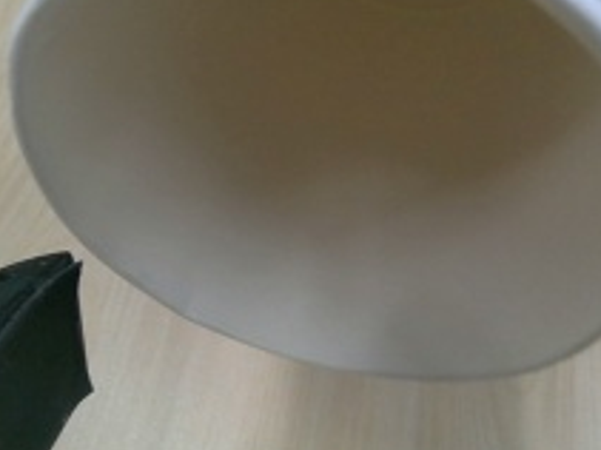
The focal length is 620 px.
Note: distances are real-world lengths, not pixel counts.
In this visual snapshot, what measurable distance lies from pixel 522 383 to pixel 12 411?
0.643ft

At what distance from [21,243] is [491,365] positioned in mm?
204

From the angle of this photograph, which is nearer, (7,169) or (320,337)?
(320,337)

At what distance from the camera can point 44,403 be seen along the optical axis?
8.0cm

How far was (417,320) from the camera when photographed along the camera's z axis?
11.5cm

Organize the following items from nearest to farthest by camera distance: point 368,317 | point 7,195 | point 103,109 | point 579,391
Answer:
point 103,109 < point 368,317 < point 579,391 < point 7,195

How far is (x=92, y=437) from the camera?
7.86 inches

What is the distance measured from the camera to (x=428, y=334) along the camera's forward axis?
112mm

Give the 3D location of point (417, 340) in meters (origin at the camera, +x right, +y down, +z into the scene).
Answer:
(0.021, 0.021, 0.113)

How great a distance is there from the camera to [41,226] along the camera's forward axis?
25.3 cm

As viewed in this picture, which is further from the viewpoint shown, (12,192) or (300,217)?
(12,192)

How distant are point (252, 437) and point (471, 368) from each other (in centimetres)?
11.9

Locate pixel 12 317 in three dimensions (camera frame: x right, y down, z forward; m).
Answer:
(-0.035, 0.011, 0.075)

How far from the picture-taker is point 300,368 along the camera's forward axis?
0.732 ft

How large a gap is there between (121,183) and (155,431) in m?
0.124

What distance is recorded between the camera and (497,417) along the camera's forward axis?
21.7 cm

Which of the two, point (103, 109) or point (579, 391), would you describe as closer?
point (103, 109)

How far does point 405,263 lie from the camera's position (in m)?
0.121

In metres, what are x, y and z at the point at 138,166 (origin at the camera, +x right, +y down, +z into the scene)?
(-0.028, -0.010, 0.108)

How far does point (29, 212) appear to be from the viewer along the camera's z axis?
25.8cm

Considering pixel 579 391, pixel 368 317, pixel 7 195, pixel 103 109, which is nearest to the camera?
pixel 103 109

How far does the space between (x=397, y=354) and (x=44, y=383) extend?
6.1cm
